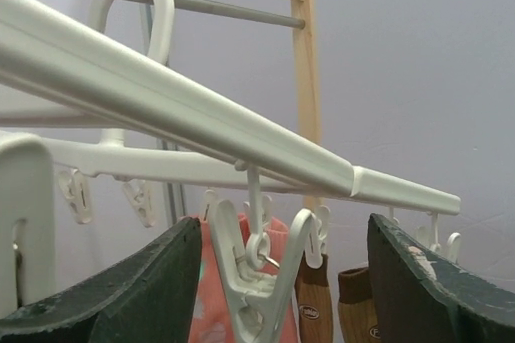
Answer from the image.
the brown sock @ (357, 309) L-R distance from jaws (inches) ... right: 2.3
